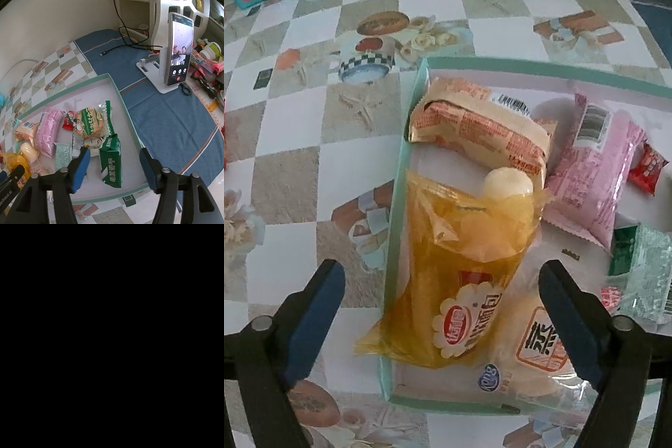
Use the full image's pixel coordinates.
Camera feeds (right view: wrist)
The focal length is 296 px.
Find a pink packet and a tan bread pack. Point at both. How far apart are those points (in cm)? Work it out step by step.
Pink packet: pixel (590, 172), depth ≈ 15.5 cm
Tan bread pack: pixel (480, 129), depth ≈ 16.7 cm
Gap in the image plane ≈ 6.9 cm
Depth gap = 16.7 − 15.5 = 1.2 cm
Total distance = √(gap in the image plane² + depth gap²) = √(6.9² + 1.2²) = 7.0 cm
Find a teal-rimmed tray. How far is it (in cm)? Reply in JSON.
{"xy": [561, 68], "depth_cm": 19.7}
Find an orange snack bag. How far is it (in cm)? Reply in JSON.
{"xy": [465, 263], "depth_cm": 10.9}
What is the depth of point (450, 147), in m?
0.202
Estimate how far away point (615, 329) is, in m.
0.066
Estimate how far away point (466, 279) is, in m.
0.110
